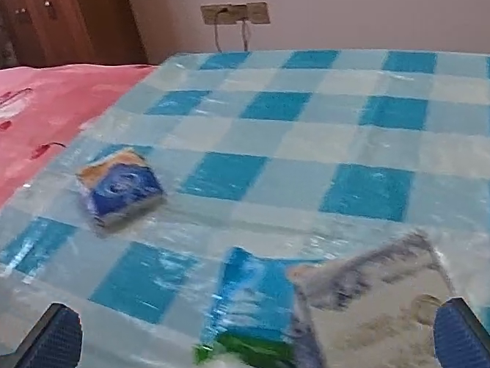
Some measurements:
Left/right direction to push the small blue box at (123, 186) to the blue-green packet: right.
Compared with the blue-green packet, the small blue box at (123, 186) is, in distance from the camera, farther.
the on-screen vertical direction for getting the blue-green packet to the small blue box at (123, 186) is up
